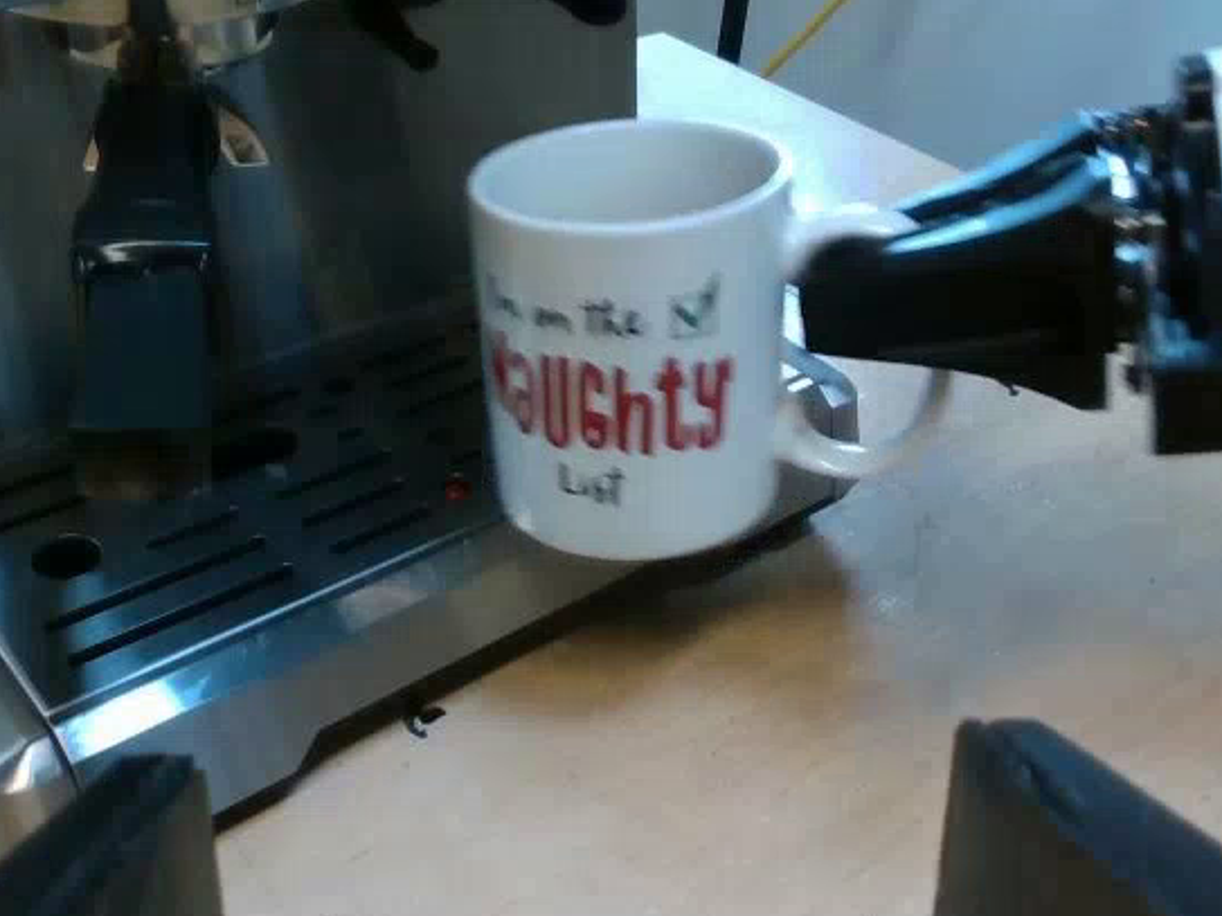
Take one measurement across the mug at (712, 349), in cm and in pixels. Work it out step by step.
Physical span ≈ 11.2 cm
Opposite edges: (687, 121), (733, 537)
Apparent span = √((733 − 687)² + (537 − 121)²) = 419 px
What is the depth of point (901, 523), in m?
0.513
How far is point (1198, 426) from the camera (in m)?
0.263
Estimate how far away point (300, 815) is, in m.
0.389
